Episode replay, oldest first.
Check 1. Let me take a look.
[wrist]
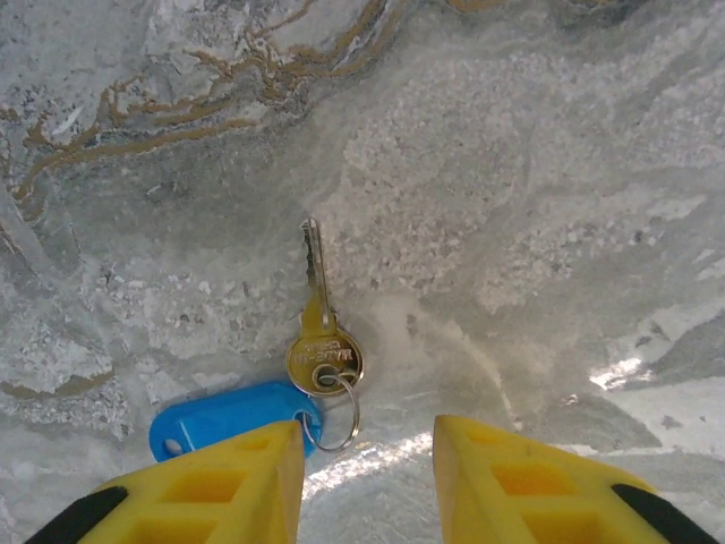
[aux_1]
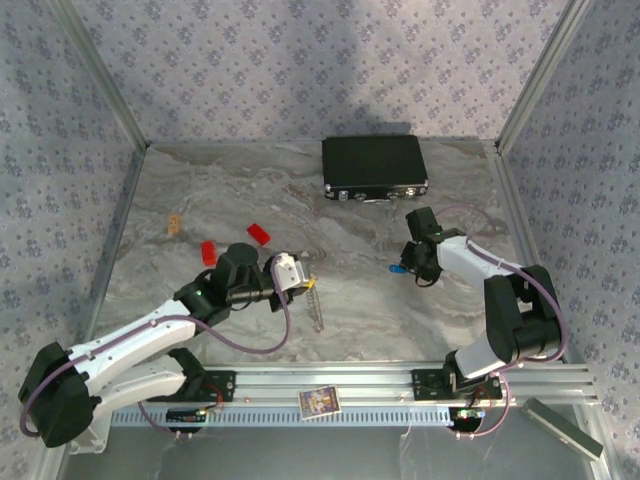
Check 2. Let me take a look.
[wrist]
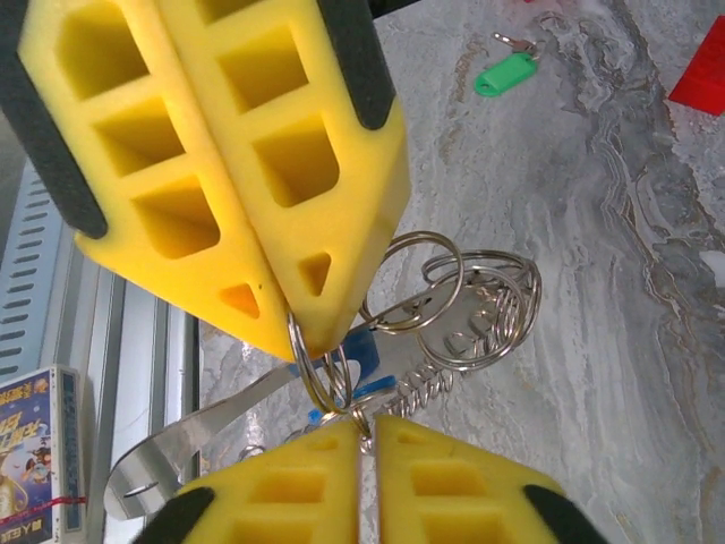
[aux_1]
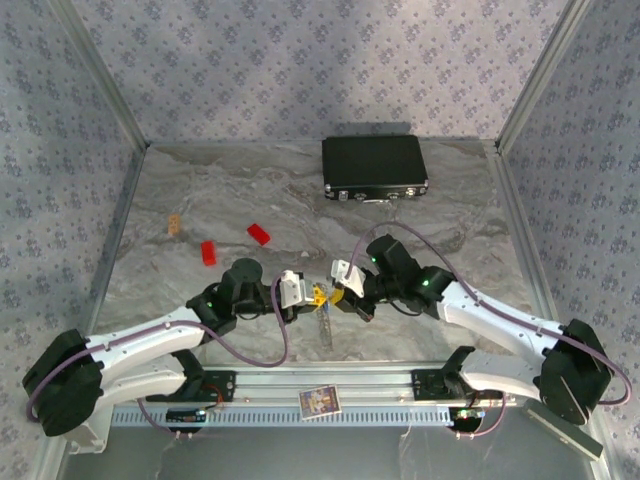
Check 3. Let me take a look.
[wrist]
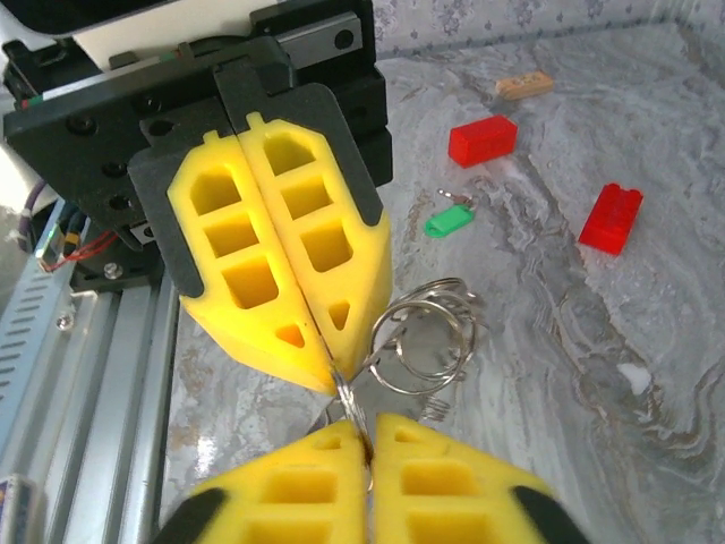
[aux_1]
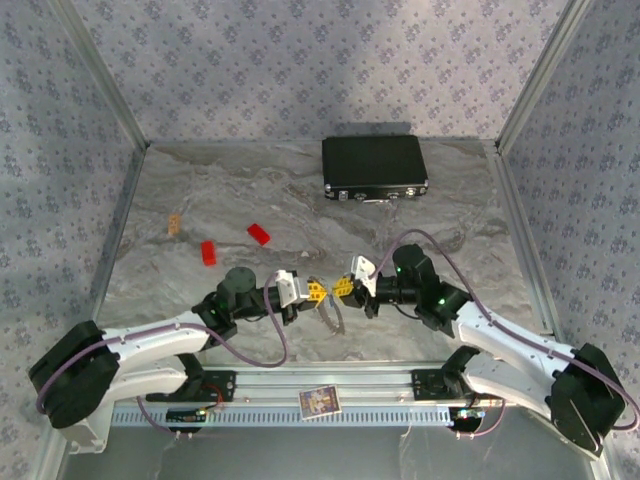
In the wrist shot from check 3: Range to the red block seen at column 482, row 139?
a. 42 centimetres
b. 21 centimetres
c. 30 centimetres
a

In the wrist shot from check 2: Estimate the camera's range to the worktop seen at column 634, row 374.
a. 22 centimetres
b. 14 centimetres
a

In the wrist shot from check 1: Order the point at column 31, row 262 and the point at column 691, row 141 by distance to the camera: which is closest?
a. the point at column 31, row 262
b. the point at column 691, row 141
b

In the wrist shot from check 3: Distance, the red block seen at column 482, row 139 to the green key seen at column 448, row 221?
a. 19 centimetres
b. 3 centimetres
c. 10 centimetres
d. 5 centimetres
c

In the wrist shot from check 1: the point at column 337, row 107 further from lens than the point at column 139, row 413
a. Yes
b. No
b

